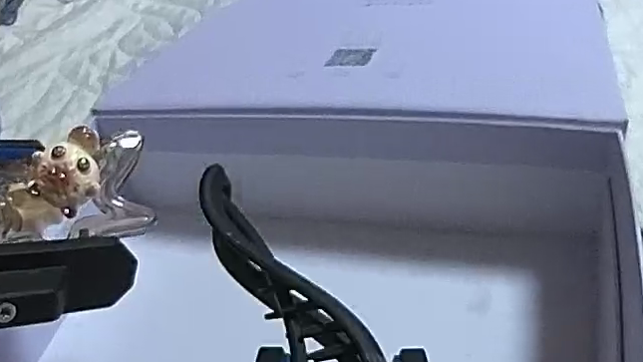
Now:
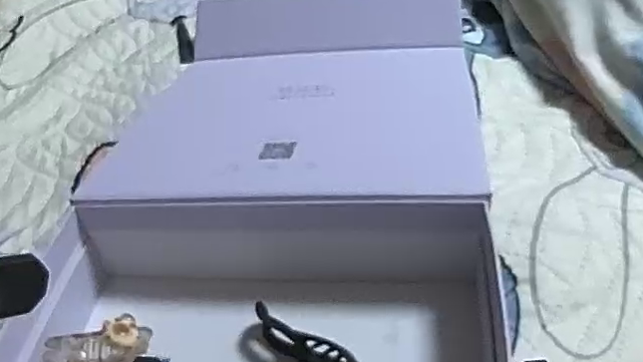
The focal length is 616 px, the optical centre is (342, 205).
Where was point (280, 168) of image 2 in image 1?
[353, 75]
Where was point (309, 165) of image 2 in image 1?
[390, 74]
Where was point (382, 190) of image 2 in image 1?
[481, 106]
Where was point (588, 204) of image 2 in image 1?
out of view
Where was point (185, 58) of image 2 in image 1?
out of view
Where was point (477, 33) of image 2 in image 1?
out of view
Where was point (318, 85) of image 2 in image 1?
out of view
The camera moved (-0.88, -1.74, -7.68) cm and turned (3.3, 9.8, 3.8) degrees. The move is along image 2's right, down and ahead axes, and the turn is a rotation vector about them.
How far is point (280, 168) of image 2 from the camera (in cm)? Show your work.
In image 1: (353, 75)
Lens distortion: small
With the camera's turn undone = (353, 75) rotated by (-3.3, -9.8, -3.8) degrees = (240, 113)
Parallax in y = 113 - 168 = -55 px
Pixels from centre = 113 - 205 = -92 px
Depth = (focal length * move down - pixels from centre * move ahead) / parallax = (616 * (-1.74) - (-92) * (-7.68)) / (-55) = (-1071.84 - 706.56) / (-55) = -1778.4 / (-55) = 32.3 cm
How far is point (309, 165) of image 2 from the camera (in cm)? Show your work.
In image 1: (390, 74)
Lens distortion: small
With the camera's turn undone = (390, 74) rotated by (-3.3, -9.8, -3.8) degrees = (277, 111)
Parallax in y = 111 - 165 = -54 px
Pixels from centre = 111 - 205 = -94 px
Depth = (focal length * move down - pixels from centre * move ahead) / parallax = (616 * (-1.74) - (-94) * (-7.68)) / (-54) = (-1071.84 - 721.92) / (-54) = -1793.76 / (-54) = 33.2 cm
